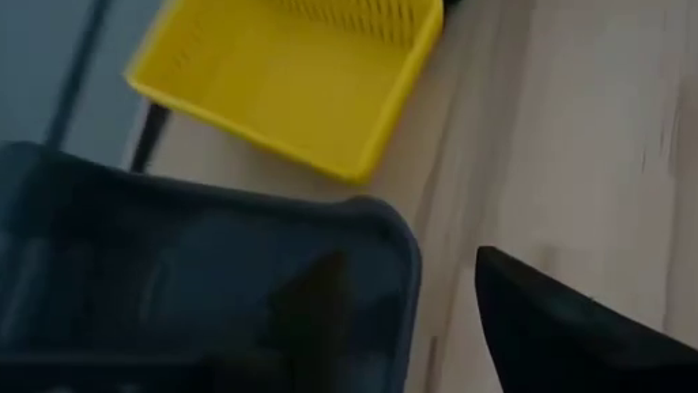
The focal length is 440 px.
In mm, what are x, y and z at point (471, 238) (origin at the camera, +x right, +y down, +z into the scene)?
(85, 29, 298)

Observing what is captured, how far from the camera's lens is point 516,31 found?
12.51 inches

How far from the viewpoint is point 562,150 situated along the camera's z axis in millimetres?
297

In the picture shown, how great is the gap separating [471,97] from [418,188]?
7.8 centimetres

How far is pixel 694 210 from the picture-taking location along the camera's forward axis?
27.3 cm

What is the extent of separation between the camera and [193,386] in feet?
0.114

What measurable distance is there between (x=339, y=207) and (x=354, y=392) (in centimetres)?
11.8

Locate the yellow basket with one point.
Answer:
(287, 67)

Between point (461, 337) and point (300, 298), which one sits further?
point (461, 337)

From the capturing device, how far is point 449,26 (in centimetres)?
32.9

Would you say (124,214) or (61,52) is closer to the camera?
(124,214)

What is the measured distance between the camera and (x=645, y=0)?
11.91 inches

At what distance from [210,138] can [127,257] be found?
4.16 inches

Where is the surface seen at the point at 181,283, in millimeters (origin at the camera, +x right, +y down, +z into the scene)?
(-117, 61, 317)

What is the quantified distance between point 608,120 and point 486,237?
119 millimetres

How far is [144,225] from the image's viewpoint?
32.9cm

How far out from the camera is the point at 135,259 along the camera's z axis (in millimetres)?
326
